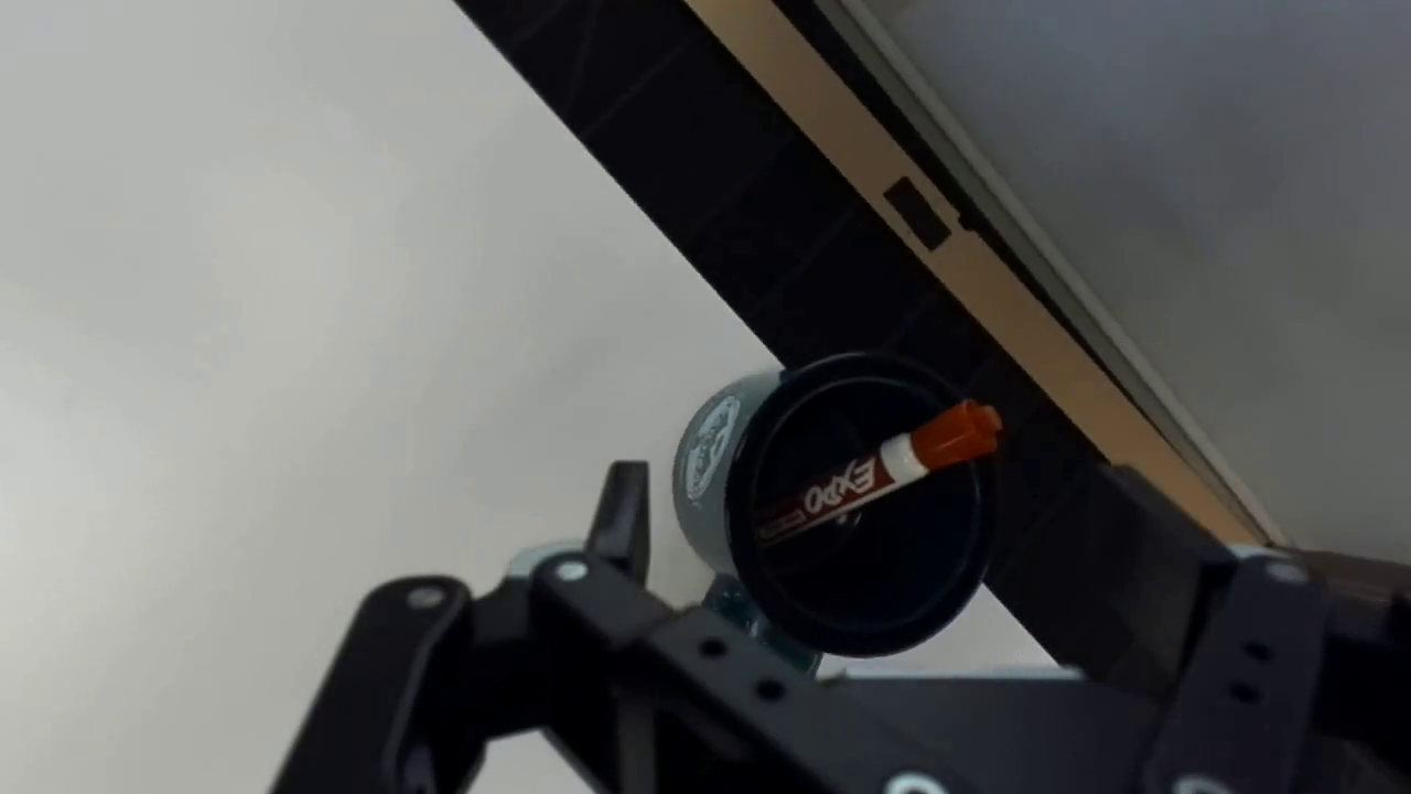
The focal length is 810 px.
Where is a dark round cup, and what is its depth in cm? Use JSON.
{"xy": [860, 586], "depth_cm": 31.4}
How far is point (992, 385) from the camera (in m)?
1.304
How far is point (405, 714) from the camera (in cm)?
8.6
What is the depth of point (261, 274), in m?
0.298
